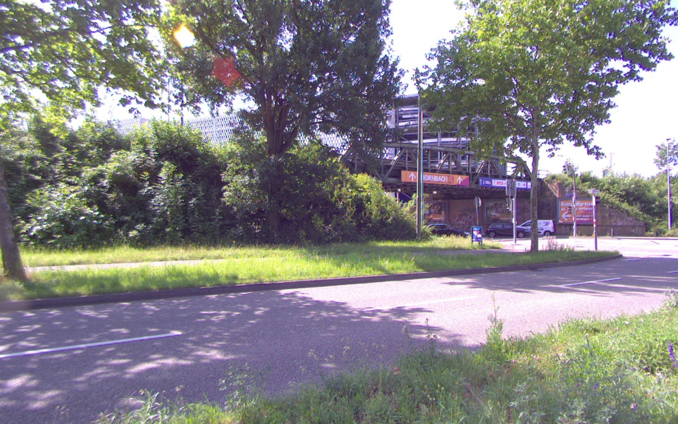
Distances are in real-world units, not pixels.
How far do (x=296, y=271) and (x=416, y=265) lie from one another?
3.87 m

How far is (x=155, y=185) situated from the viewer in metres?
20.7

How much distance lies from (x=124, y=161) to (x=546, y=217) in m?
39.7

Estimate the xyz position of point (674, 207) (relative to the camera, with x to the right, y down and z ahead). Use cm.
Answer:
(3791, -50, 4525)

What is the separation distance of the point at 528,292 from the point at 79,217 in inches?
718

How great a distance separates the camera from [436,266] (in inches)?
487

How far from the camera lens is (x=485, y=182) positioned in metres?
43.9

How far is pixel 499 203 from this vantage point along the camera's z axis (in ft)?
164

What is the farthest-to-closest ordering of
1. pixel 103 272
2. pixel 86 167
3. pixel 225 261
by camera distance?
pixel 86 167, pixel 225 261, pixel 103 272

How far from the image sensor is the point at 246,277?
936 centimetres

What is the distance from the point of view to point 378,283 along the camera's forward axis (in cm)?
1001

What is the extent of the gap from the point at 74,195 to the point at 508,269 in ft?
58.8

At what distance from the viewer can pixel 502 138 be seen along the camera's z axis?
19572 millimetres

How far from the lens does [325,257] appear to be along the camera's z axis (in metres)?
13.3

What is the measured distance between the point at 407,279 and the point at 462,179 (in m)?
33.5

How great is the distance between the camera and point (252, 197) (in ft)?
70.3

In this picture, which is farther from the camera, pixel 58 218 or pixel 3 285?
pixel 58 218

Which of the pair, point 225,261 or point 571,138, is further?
point 571,138

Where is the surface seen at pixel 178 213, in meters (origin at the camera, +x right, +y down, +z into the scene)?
(-7.99, 0.08, 20.07)

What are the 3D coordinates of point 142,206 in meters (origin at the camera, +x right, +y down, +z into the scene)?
(-10.35, -0.30, 21.19)

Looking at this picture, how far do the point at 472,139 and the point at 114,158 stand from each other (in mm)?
18950

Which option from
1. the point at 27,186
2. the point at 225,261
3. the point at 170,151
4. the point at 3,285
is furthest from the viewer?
the point at 170,151

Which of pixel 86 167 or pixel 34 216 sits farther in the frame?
pixel 86 167
